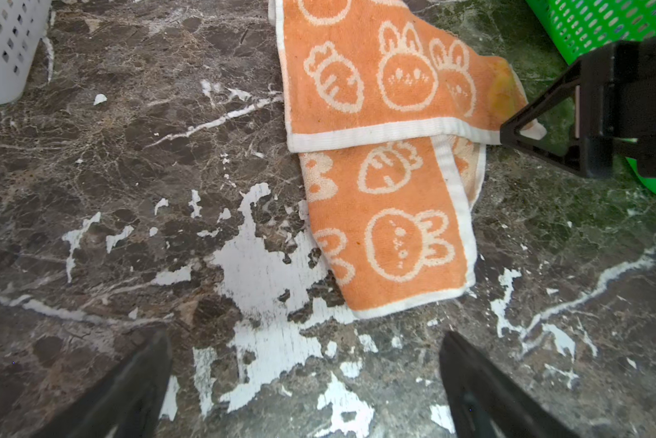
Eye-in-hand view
To bring the towel at (397,102) over to the green basket at (589,12), does the robot need to move it down or up in the image? Up.
in this photo, which way does the green basket at (589,12) have to slide to end up at the towel at (397,102): right or left? Left.
fingertips past the green basket at (589,12) after moving the gripper 0.4 m forward? Yes.
